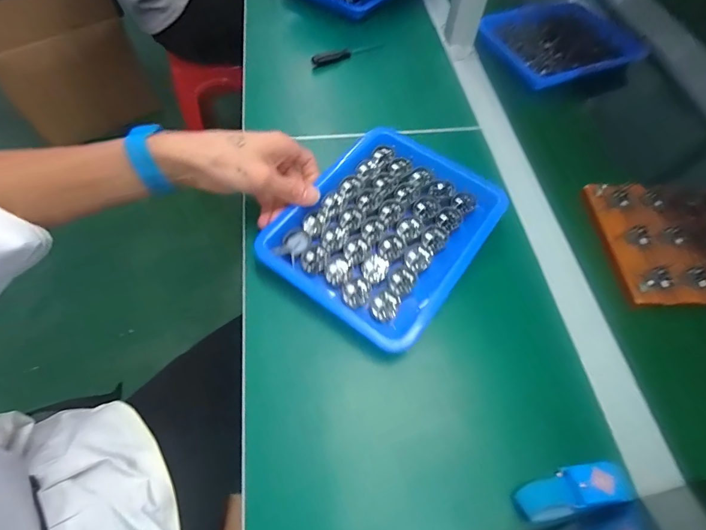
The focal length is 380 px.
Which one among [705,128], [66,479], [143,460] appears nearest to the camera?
[66,479]

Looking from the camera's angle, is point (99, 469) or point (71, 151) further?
point (99, 469)

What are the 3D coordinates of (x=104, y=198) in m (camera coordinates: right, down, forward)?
(-0.220, -0.059, 0.336)

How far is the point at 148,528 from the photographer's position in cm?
40.4

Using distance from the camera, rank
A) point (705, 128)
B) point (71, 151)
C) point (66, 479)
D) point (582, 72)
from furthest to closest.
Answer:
1. point (705, 128)
2. point (582, 72)
3. point (66, 479)
4. point (71, 151)

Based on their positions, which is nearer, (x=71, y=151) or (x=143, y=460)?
(x=71, y=151)

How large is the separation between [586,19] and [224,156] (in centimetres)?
63.3

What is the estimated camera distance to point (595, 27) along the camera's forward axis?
0.58 m

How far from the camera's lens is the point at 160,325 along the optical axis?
4.128 ft

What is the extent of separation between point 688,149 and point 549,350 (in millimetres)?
1005

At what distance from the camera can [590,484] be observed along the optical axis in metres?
0.28

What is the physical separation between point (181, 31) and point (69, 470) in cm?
107.9

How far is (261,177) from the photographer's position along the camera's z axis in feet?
1.09

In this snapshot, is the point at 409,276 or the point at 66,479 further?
the point at 66,479

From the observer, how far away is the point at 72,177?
12.51 inches

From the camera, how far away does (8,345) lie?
1.10 meters

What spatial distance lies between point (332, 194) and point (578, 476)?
0.32 m

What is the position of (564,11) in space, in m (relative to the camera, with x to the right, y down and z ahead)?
(0.344, -0.413, 0.616)

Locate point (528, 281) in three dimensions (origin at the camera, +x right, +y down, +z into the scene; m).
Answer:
(0.195, 0.018, 0.424)

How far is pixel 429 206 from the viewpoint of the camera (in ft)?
1.30

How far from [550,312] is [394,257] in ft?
0.63

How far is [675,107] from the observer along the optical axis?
100.6cm

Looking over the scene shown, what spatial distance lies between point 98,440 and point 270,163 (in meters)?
0.37
